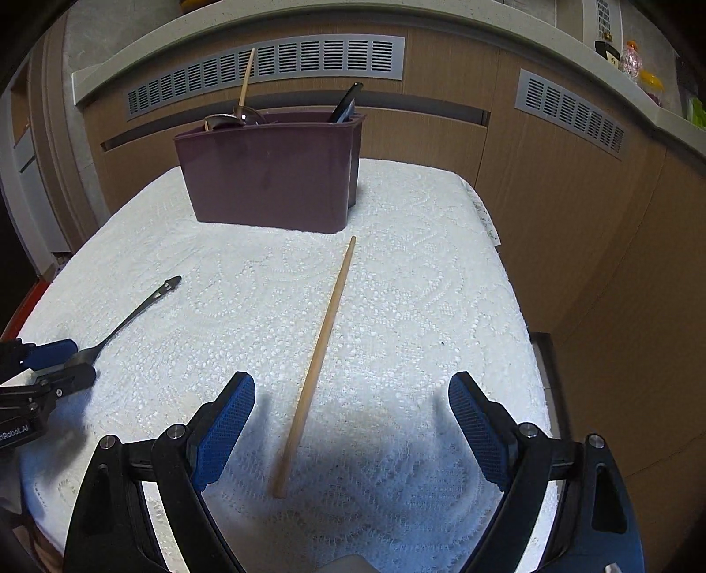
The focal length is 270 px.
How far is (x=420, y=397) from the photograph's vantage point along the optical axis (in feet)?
0.466

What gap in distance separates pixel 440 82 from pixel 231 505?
1.727ft

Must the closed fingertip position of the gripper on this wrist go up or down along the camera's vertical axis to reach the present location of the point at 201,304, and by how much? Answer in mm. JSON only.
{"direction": "up", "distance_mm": 32}

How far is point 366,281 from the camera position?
0.206 meters

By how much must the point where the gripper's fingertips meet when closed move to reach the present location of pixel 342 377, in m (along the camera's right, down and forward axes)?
(-0.006, 0.008, 0.021)

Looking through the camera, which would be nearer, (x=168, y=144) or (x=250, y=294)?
(x=250, y=294)

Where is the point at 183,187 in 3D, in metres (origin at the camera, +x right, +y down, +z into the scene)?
(-0.268, -0.179, 0.346)

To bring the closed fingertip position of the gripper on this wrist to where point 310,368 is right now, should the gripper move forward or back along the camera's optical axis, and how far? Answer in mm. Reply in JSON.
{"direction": "forward", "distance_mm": 23}

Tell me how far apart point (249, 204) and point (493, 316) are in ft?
0.780

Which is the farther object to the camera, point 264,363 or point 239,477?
point 264,363

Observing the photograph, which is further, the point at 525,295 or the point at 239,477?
the point at 525,295

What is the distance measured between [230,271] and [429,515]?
0.720ft

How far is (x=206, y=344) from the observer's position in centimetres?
16.0

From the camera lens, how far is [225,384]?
14.2 cm

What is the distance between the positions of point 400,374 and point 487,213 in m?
0.393

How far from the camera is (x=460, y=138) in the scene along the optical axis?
0.370 m

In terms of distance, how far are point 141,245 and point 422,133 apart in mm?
438

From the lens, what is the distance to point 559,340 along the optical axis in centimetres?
63.0

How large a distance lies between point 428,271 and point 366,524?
0.186 metres

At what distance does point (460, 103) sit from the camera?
326 mm

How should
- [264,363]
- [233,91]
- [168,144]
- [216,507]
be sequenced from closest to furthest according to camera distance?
[216,507] → [264,363] → [233,91] → [168,144]

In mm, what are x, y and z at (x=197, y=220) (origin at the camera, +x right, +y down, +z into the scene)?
(-177, -91, 268)

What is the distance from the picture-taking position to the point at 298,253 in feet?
0.747

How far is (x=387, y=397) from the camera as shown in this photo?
142 mm

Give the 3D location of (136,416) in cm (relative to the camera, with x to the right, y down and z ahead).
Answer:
(-13.4, 7.3, 11.7)

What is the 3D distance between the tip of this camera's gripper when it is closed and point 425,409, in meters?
0.047

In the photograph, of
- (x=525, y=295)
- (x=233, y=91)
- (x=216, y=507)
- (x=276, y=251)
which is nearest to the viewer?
(x=216, y=507)
